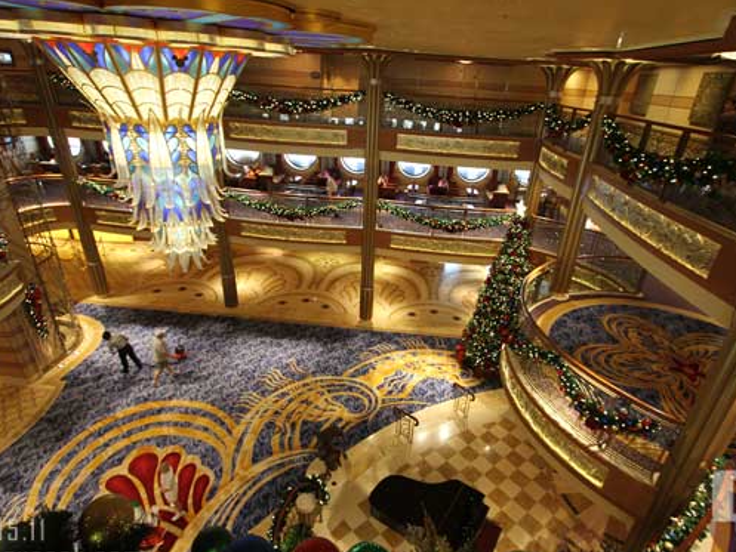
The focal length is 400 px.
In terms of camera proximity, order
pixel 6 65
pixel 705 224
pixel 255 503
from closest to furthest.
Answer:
pixel 705 224
pixel 255 503
pixel 6 65

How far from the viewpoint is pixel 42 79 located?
438 inches

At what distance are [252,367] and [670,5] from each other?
420 inches

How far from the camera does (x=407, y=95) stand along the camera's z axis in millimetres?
14295

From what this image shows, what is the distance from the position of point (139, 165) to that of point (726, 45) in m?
5.72

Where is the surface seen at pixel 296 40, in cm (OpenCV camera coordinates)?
(-65, -220, 380)

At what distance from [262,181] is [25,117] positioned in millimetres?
6468

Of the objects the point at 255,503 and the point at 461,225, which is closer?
the point at 255,503

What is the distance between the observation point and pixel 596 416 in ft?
16.8

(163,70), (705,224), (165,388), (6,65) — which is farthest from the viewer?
(6,65)

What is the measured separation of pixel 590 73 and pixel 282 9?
15.0 metres

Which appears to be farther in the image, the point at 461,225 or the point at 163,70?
the point at 461,225

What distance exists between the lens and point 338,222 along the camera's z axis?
491 inches

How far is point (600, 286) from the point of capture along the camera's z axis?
985 cm

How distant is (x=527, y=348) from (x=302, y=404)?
566cm

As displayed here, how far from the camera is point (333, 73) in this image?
47.4 ft

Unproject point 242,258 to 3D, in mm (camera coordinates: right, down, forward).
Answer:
(-4959, -710, 16435)

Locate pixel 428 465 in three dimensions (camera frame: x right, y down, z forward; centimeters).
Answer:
(126, 386, 819)

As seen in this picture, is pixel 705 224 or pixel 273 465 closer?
pixel 705 224

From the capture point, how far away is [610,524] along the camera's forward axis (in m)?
7.01

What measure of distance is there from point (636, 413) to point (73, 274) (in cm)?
1692

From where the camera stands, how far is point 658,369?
23.5 feet

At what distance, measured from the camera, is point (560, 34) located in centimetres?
333
